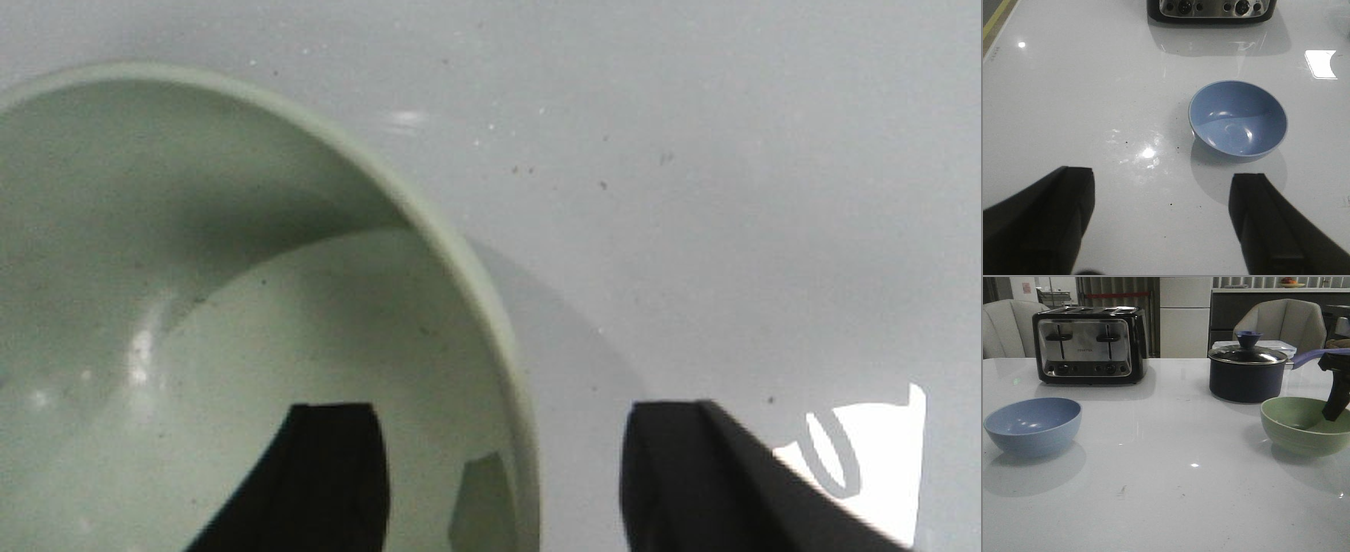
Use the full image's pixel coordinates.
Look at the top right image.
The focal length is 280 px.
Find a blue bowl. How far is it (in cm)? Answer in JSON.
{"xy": [1237, 117], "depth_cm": 45.0}
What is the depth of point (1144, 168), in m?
0.399
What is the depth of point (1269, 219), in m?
0.084
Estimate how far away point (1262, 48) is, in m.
0.563
